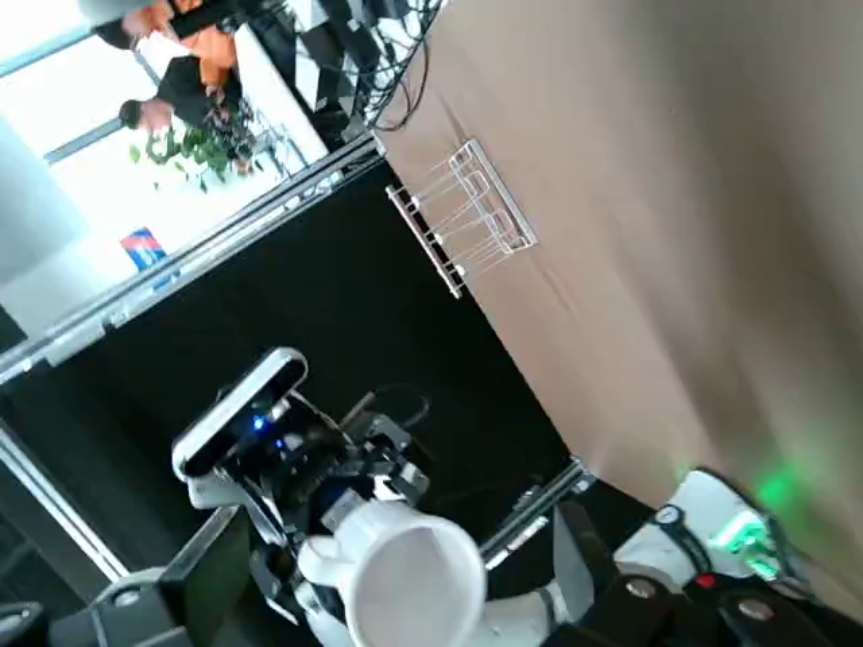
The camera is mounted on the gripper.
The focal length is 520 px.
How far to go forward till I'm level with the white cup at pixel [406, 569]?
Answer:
Approx. 15.7 centimetres
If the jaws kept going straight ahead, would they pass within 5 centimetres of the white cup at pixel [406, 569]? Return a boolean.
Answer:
False
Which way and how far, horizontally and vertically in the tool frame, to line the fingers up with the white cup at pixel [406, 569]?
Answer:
Left 0.9 centimetres / down 11.7 centimetres
